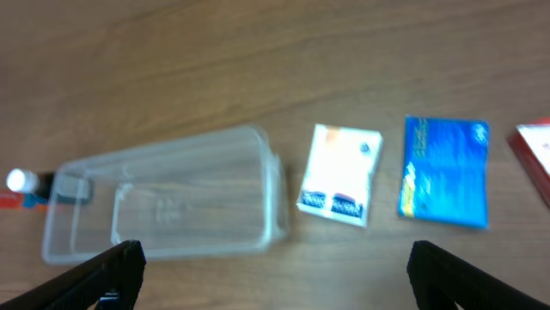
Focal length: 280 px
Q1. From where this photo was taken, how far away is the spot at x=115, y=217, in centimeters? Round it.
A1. about 46 centimeters

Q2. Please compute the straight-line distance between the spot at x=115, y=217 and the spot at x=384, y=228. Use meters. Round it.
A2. about 0.42 meters

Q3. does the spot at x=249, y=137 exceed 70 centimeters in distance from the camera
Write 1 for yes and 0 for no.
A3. 0

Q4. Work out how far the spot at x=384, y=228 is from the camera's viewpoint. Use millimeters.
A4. about 328 millimeters

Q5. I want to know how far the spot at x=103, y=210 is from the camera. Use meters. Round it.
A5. about 0.48 meters

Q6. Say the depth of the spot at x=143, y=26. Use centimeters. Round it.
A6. about 58 centimeters

